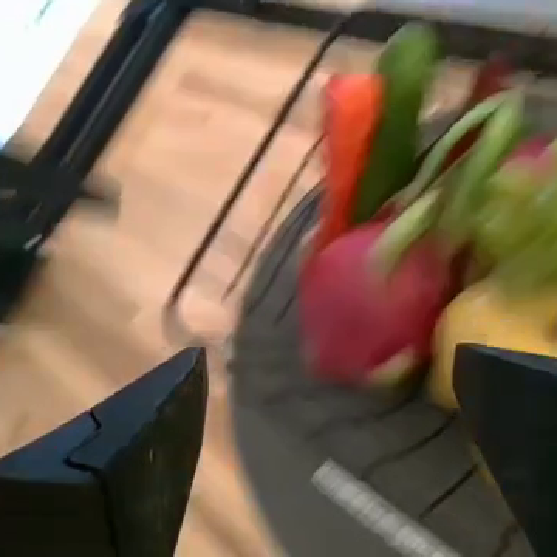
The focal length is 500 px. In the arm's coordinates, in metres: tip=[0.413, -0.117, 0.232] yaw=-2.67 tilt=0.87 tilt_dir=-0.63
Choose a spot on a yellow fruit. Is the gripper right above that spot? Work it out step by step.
Yellow fruit: at (546, 325)
Where the gripper would land: (490, 444)
Offset right in the image ≈ 0.043 m
Offset up in the image ≈ 0.040 m
Image right, in the arm's axes = (cos(yaw), sin(yaw)) = (cos(-2.67), sin(-2.67)) = (-0.891, -0.454)
Image up, in the arm's axes = (-sin(yaw), cos(yaw)) = (0.454, -0.891)
Move = offset right × image right + offset up × image up = 0.043 × (-0.891, -0.454) + 0.040 × (0.454, -0.891) = (-0.020, -0.055) m
Goal = tip + move = (0.413, -0.117) + (-0.020, -0.055) = (0.393, -0.172) m
Distance to move = √((-0.020)² + (-0.055)²) = 0.059 m
Lined up (within 0.02 m)? 0.059 ≥ 0.02, so no
